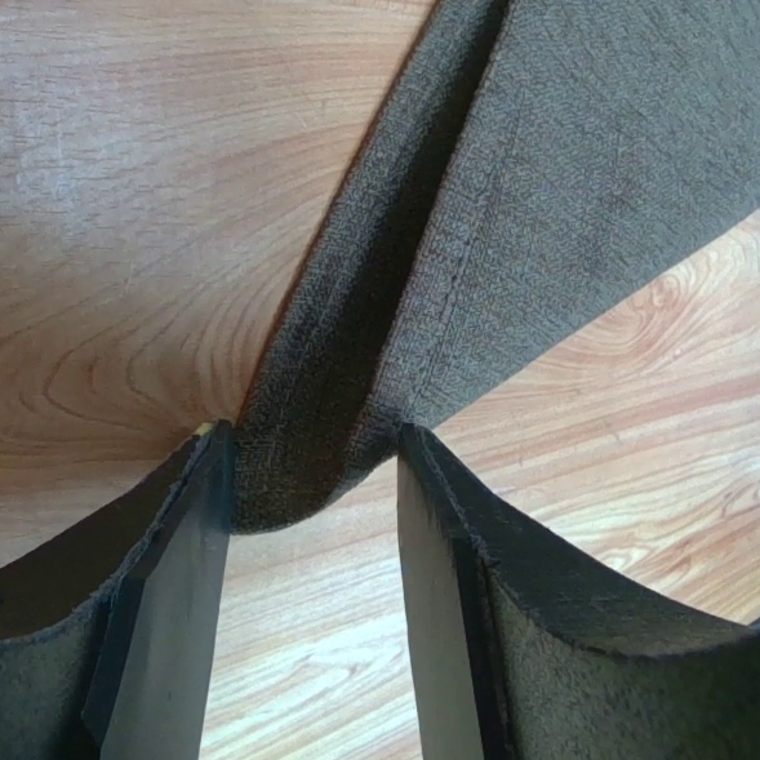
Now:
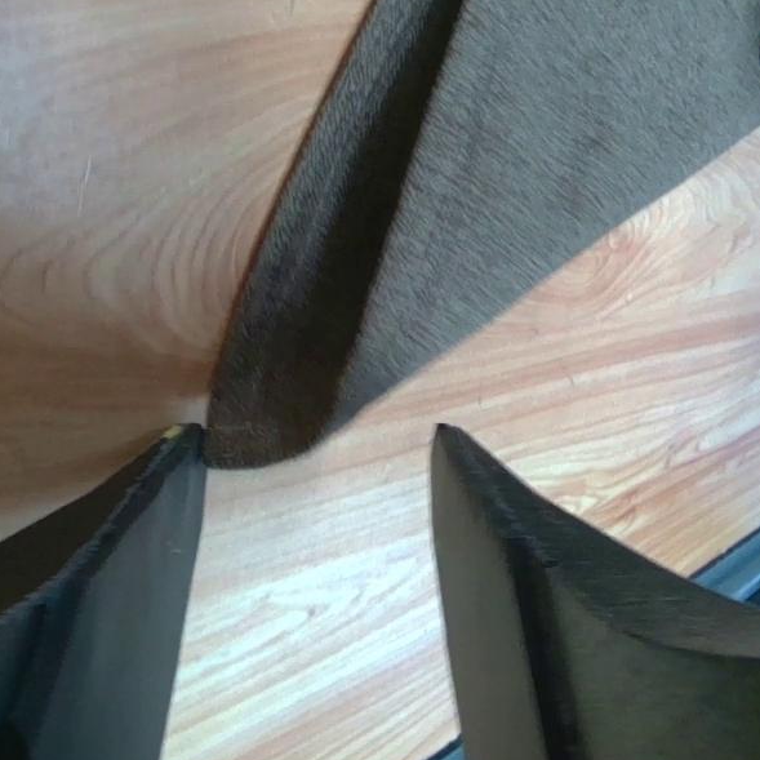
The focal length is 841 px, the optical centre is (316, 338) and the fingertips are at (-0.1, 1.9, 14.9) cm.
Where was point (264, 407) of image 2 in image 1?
[282, 465]
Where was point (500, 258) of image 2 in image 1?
[515, 318]
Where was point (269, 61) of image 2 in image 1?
[301, 160]
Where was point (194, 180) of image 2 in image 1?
[231, 274]
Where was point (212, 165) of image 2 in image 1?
[248, 260]
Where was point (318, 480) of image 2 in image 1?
[357, 545]
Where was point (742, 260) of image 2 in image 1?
out of view
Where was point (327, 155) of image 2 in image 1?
[353, 220]
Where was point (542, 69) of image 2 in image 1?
[568, 129]
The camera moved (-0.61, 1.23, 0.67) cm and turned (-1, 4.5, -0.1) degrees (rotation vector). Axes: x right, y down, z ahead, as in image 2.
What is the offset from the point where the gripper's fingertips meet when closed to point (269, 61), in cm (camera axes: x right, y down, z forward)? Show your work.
In image 1: (301, 160)
Lens distortion: small
Without the rotation = (301, 160) rotated by (1, -4.5, 0.1) degrees = (235, 144)
Shift in y = 144 − 61 = 83 px
Pixels from centre = 144 − 338 = -194 px
Depth = (focal length × move down − pixels from centre × move ahead) / shift = (841 × 1.23 − (-194) × 0.67) / 83 = (1034.43 − (-129.98)) / 83 = 1164.41 / 83 = 14.0 cm
Right of the camera = (x − centre x) × depth / focal length = (269 − 316) × 14.0 / 841 = -0.8 cm
Down from the camera = (y − centre y) × depth / focal length = (61 − 338) × 14.0 / 841 = -4.6 cm
From the fingertips = (right, down, depth) − fingertips = (-0.8, -4.6, 14.0) − (-0.1, 1.9, 14.9) = (-0.7, -6.5, -0.9) cm
Between the fingers? no
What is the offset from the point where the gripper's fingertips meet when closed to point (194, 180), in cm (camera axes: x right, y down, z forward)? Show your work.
In image 1: (231, 274)
Lens distortion: small
Without the rotation = (231, 274) rotated by (1, -4.5, 0.1) degrees = (164, 258)
Shift in y = 258 − 180 = 78 px
Pixels from centre = 258 − 338 = -80 px
Depth = (focal length × move down − pixels from centre × move ahead) / shift = (841 × 1.23 − (-80) × 0.67) / 78 = (1034.43 − (-53.6)) / 78 = 1088.03 / 78 = 13.9 cm
Right of the camera = (x − centre x) × depth / focal length = (194 − 316) × 13.9 / 841 = -2.0 cm
Down from the camera = (y − centre y) × depth / focal length = (180 − 338) × 13.9 / 841 = -2.6 cm
From the fingertips = (right, down, depth) − fingertips = (-2.0, -2.6, 13.9) − (-0.1, 1.9, 14.9) = (-1.9, -4.5, -1.0) cm
Between the fingers? no
